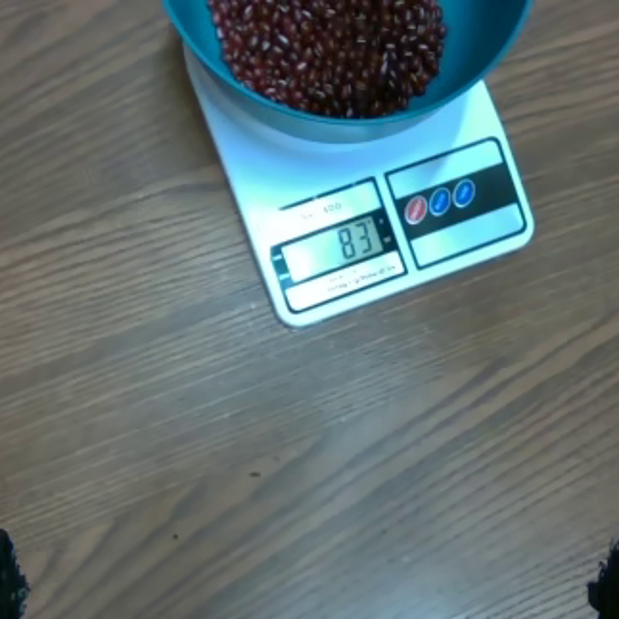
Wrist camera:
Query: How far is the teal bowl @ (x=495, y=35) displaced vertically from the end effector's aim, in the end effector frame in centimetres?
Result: Up by 7.5cm
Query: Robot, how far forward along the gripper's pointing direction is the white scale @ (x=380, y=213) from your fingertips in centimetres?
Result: ~26.4cm
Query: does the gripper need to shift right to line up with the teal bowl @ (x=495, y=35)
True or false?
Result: True
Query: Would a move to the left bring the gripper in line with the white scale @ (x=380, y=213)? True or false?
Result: False
